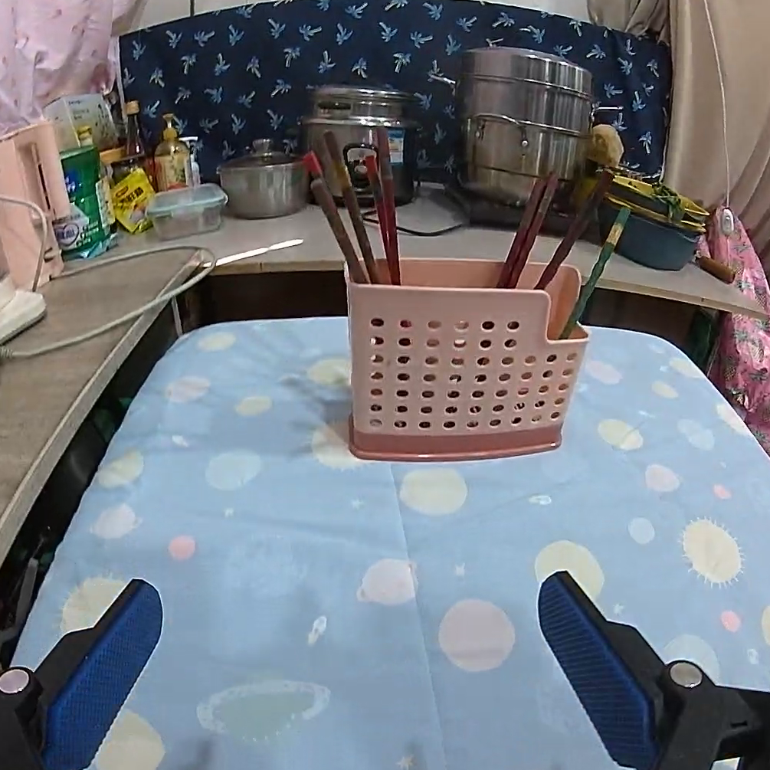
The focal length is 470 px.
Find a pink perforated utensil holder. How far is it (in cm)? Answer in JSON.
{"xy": [461, 371], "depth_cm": 32.7}
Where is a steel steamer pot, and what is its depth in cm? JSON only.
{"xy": [525, 104], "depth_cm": 63.7}
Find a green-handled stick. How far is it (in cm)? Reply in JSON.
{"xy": [623, 215], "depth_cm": 30.9}
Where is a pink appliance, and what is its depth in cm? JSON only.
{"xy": [23, 160], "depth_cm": 44.6}
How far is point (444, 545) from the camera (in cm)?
31.3
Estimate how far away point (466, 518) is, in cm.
33.0
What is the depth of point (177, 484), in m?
0.361
